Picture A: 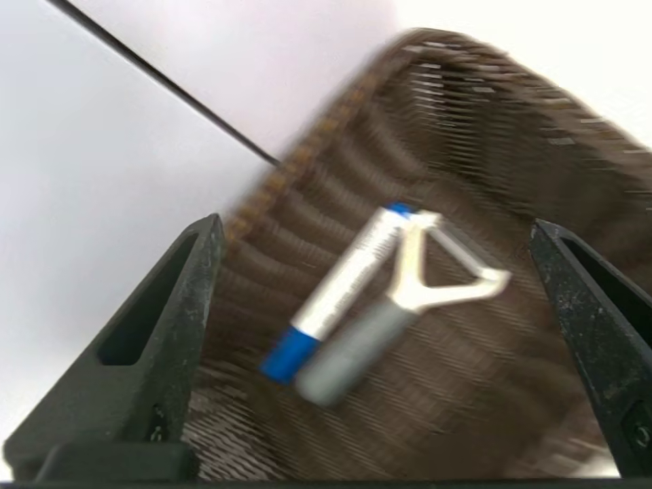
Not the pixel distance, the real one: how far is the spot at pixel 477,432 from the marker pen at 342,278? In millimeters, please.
about 126 mm

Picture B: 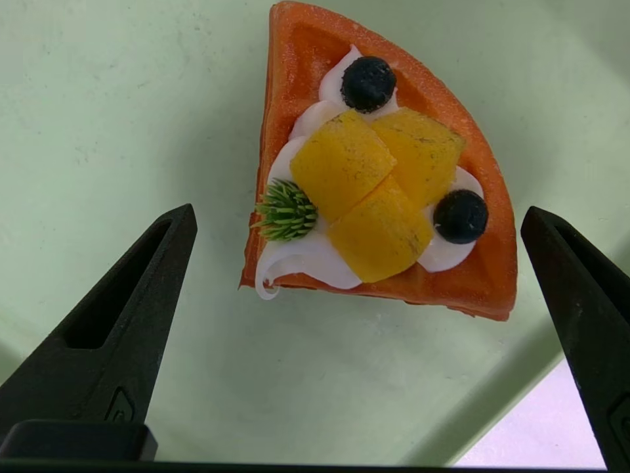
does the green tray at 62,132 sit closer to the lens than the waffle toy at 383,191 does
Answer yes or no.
no

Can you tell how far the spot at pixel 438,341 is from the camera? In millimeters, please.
about 162 mm

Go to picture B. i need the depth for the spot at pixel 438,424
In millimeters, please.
about 169 mm

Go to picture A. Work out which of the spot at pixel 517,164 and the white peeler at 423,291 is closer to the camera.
the spot at pixel 517,164

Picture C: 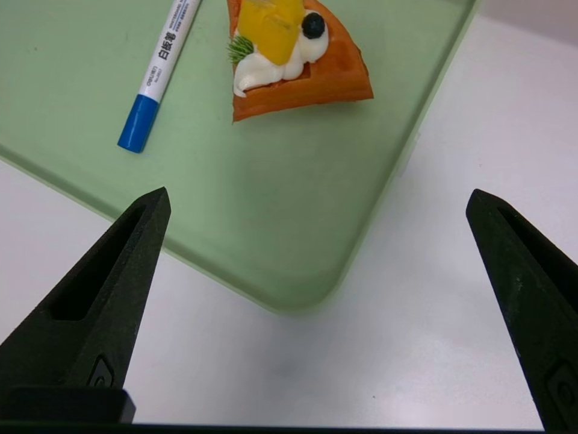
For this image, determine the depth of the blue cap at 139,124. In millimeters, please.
about 266 mm

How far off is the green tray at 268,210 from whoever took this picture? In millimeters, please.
about 257 mm

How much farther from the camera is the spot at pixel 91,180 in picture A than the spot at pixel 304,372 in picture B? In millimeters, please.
42 mm

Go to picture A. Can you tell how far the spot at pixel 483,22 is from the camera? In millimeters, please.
about 317 mm

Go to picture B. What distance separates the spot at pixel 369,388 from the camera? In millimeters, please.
about 167 mm

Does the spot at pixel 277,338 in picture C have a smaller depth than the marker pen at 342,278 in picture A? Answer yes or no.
yes

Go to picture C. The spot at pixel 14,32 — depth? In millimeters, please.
about 308 mm

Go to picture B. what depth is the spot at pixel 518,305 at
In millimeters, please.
about 158 mm

